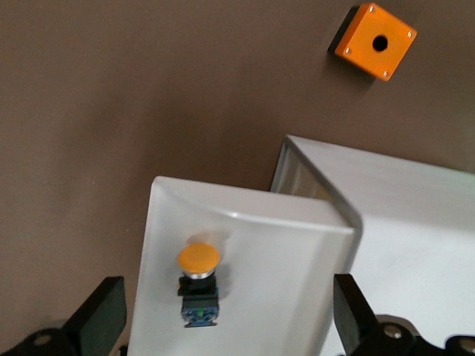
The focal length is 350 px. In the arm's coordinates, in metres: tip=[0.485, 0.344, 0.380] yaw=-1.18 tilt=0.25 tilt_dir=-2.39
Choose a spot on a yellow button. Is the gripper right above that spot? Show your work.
Yellow button: pixel (199, 258)
Going straight down, the gripper lands at: (218, 104)
Offset right in the image ~ -0.024 m
Offset up in the image ~ -0.091 m
Image right, in the arm's axes = (cos(yaw), sin(yaw)) = (cos(-1.18), sin(-1.18)) = (0.381, -0.925)
Image up, in the arm's axes = (-sin(yaw), cos(yaw)) = (0.925, 0.381)
Move = offset right * image right + offset up * image up = -0.024 * (0.381, -0.925) + (-0.091) * (0.925, 0.381) = (-0.093, -0.012) m
Target = tip + move = (0.485, 0.344) + (-0.093, -0.012) = (0.392, 0.332) m
Length of the move = sqrt((-0.093)**2 + (-0.012)**2) = 0.094 m
Lined up (within 0.02 m)? 0.094 >= 0.02, so no
